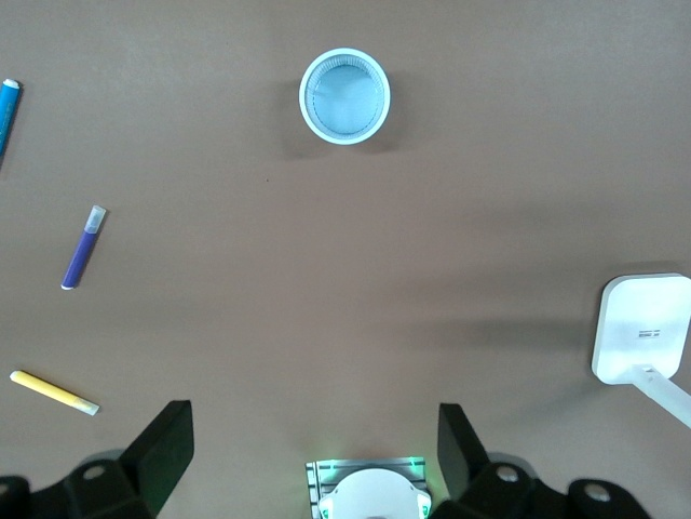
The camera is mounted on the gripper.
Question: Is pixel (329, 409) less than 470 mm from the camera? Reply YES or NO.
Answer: NO.

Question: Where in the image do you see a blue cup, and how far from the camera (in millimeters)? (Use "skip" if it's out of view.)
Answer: (346, 95), 499 mm

